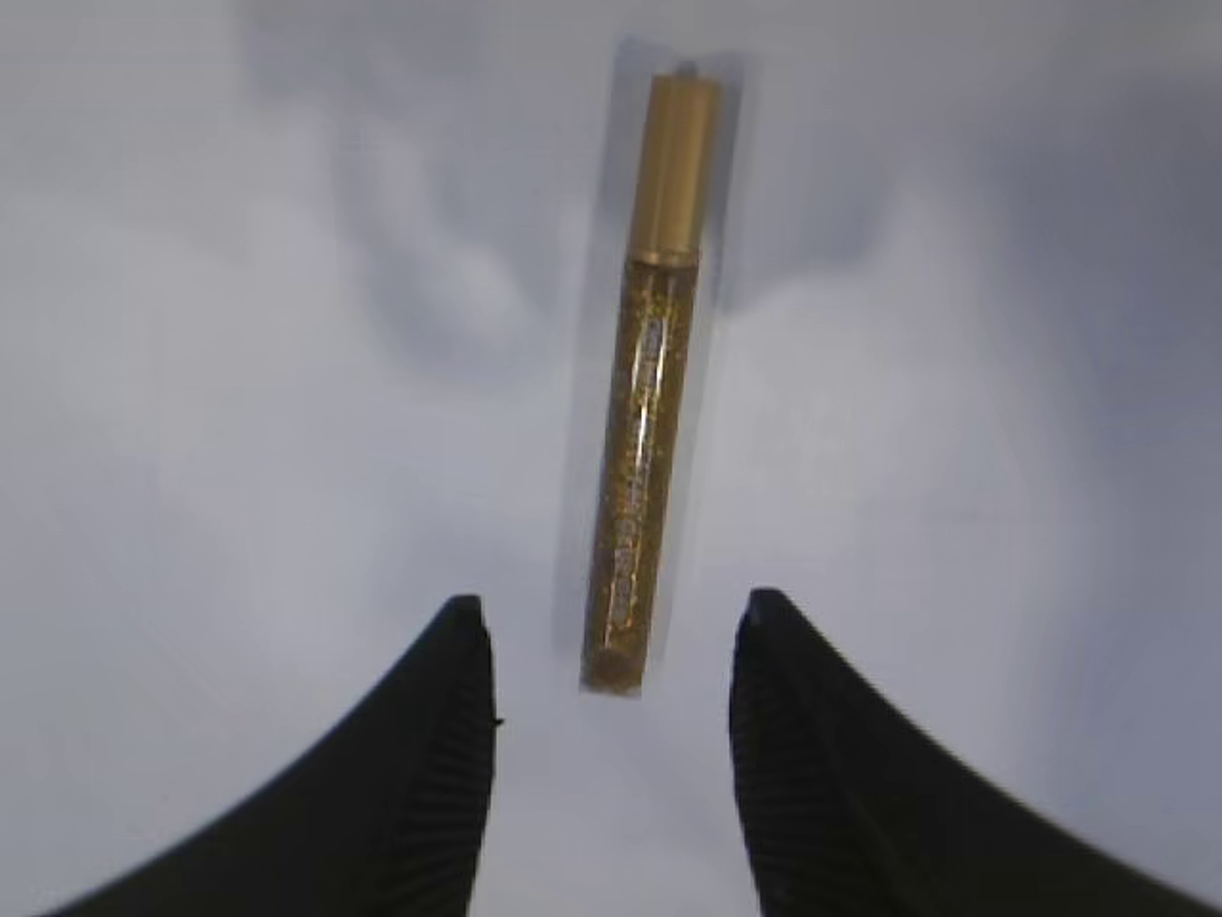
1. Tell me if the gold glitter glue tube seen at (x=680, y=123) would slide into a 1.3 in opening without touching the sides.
Yes
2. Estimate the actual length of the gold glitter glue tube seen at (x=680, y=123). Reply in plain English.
In real life, the gold glitter glue tube seen at (x=680, y=123) is about 12.9 cm long.
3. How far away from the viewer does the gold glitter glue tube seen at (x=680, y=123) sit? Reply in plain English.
The gold glitter glue tube seen at (x=680, y=123) is at a depth of 16.4 cm.
